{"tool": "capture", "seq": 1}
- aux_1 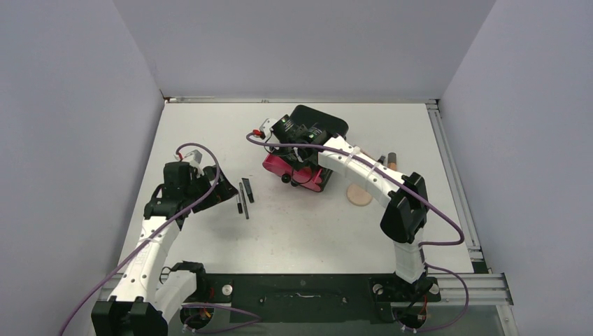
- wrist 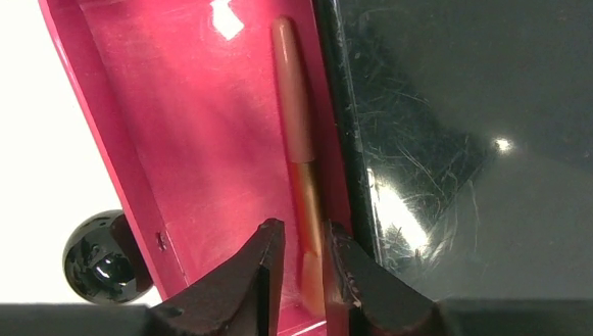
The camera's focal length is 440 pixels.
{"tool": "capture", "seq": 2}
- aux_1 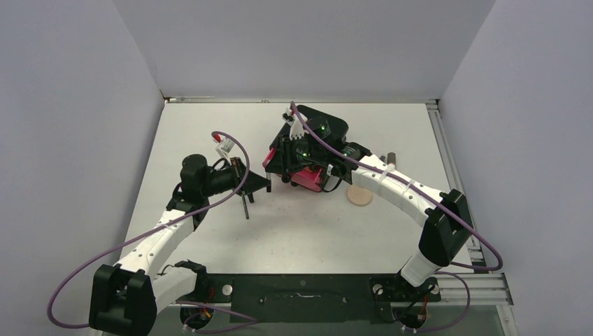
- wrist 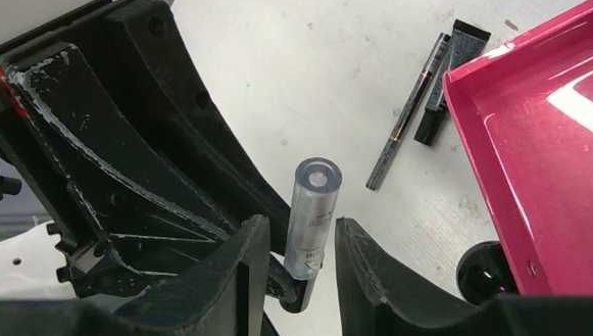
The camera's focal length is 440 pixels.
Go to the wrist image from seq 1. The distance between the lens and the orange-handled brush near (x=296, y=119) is 0.156 metres.
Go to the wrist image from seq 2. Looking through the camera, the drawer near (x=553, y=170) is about 0.185 metres away.
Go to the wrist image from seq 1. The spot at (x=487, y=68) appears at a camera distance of 0.122 metres.
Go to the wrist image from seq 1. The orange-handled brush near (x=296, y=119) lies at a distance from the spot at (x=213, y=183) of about 0.039 metres.
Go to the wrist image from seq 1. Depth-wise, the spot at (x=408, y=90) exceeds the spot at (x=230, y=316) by 0.052 metres.
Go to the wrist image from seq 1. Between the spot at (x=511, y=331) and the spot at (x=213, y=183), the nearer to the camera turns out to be the spot at (x=511, y=331).
